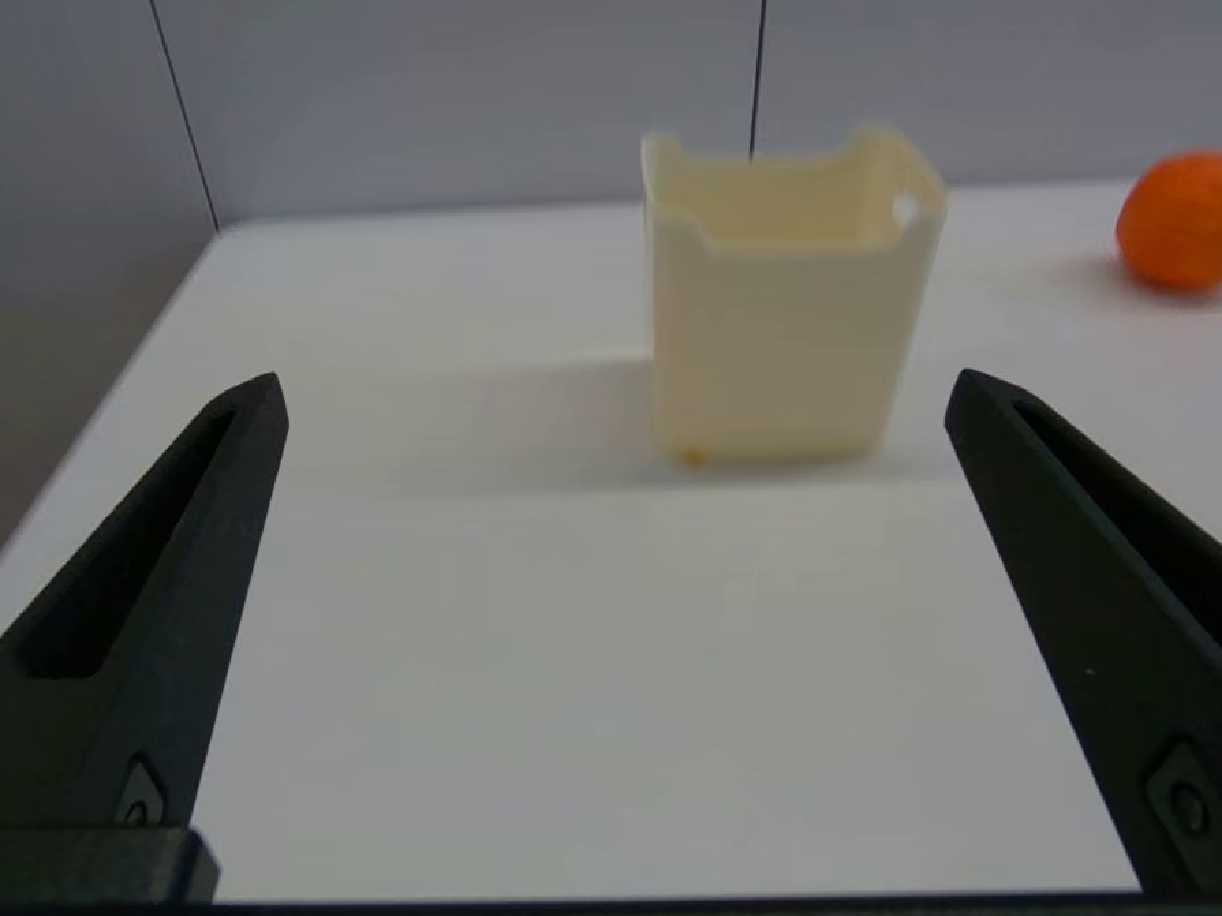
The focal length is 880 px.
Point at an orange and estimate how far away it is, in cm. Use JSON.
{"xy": [1202, 204], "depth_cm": 47.5}
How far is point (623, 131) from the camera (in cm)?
62.9
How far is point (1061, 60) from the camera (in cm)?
60.0
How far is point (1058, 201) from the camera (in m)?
0.62
